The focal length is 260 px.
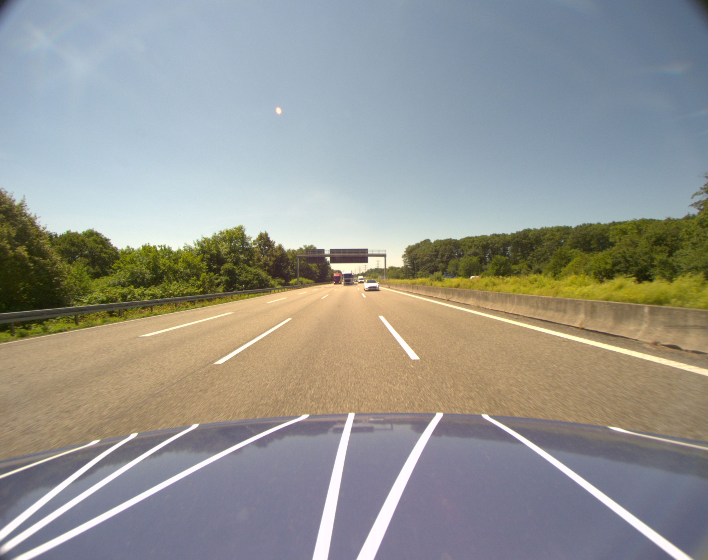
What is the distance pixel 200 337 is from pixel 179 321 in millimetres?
4886

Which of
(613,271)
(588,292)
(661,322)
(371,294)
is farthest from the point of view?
(613,271)

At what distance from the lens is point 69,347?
7329 mm

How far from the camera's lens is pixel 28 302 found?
480 inches

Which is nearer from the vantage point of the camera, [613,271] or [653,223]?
[613,271]

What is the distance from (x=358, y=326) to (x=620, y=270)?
55.0 meters

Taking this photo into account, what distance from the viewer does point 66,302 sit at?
14.5m

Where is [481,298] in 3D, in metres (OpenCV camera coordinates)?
(6.06, 0.90, 12.48)

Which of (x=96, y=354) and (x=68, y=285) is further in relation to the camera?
(x=68, y=285)

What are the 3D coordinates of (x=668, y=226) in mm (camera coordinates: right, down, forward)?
(57715, -9802, 48455)

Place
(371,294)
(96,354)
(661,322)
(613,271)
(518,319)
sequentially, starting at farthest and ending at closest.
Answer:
(613,271), (371,294), (518,319), (96,354), (661,322)

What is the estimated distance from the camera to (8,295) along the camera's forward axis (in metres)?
12.4

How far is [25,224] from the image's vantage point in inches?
476

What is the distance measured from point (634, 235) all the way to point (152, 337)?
9136 centimetres

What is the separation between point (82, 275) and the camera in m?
15.2

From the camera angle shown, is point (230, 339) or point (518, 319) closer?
point (230, 339)

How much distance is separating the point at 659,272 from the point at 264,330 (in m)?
49.9

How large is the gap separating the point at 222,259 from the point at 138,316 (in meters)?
19.5

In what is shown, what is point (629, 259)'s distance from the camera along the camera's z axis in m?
41.4

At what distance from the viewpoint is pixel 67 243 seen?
2836 inches

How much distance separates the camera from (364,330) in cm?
833

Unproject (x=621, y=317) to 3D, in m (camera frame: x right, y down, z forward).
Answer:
(6.19, 0.86, 6.08)

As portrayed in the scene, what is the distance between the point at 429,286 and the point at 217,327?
16.5 m
